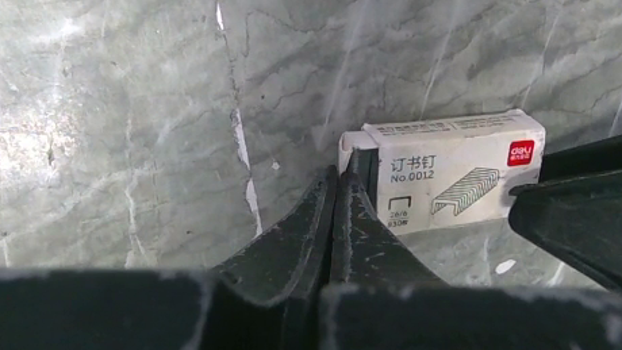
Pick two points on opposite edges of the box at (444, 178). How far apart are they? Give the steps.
True size ≈ 3.2 cm
Edges: (439, 120), (449, 226)
Size in the image = √((449 − 439)² + (226 − 120)²) = 106 px
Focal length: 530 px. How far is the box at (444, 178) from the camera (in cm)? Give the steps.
Depth = focal length × true size / size in the image = 530 × 3.2 / 106 = 16.0 cm
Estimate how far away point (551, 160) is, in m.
0.170
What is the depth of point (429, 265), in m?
0.185
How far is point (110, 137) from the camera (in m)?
0.140
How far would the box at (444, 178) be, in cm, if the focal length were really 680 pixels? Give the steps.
Depth = focal length × true size / size in the image = 680 × 3.2 / 106 = 20.5 cm
